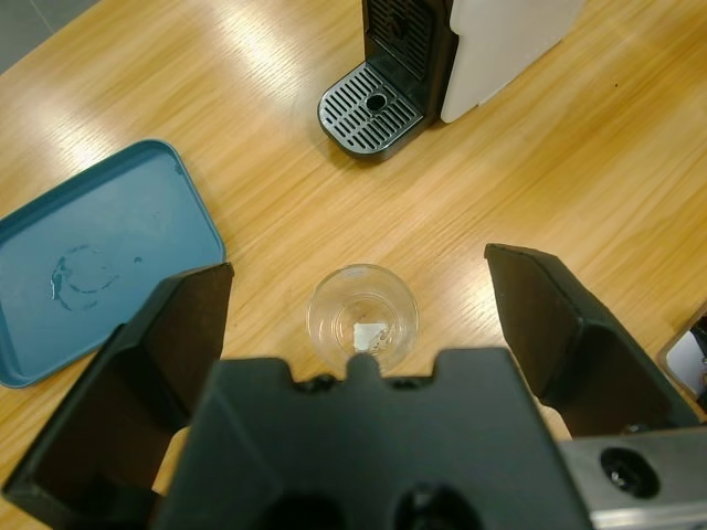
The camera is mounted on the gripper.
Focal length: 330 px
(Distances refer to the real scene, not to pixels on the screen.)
[request] How far is the spot at pixel column 361, row 332 located from the spot at pixel column 147, row 310?
[reply] 8.4 inches
[request] Estimate the camera's range to the spot at pixel column 558, row 266.
[reply] 3.5 inches
[request] Say whether the spot at pixel column 563, row 50 sits closer to the lens than the spot at pixel column 361, row 332 does. Write 1 for yes and 0 for no.
[reply] 0
[request] Roughly how far is the spot at pixel column 563, row 50 from the spot at pixel column 566, row 307 in the actual scene?
[reply] 15.5 inches
[request] So how far away from us is the spot at pixel column 449, row 343 in this picture?
[reply] 11.0 inches
